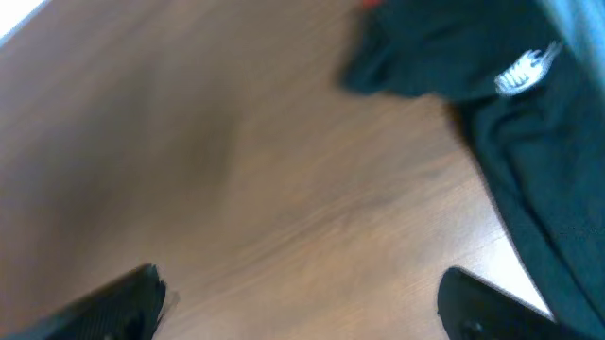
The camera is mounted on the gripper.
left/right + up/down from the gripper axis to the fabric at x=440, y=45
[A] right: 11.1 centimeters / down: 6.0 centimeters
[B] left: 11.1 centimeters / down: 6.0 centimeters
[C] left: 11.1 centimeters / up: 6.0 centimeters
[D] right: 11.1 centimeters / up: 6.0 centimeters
[D]
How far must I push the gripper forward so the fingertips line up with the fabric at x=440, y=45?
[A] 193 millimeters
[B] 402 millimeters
[A]
